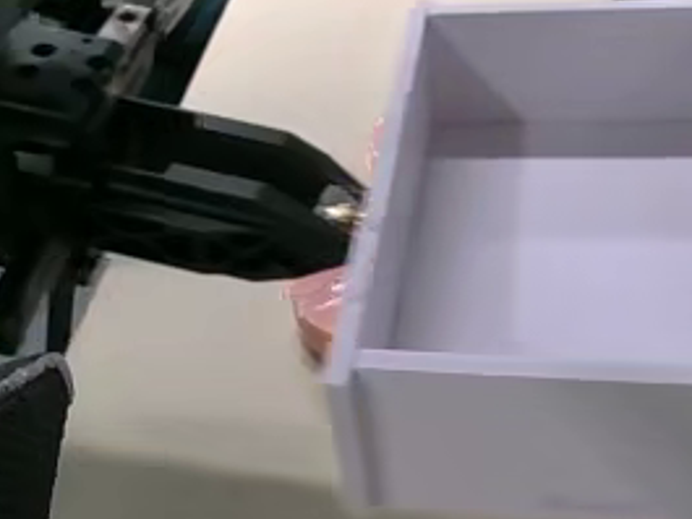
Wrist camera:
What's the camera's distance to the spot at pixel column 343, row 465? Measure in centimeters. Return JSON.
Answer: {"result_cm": 21.6}
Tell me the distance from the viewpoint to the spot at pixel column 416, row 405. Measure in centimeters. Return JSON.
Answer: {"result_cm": 20.4}
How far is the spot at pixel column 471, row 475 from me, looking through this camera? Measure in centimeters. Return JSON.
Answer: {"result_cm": 21.4}
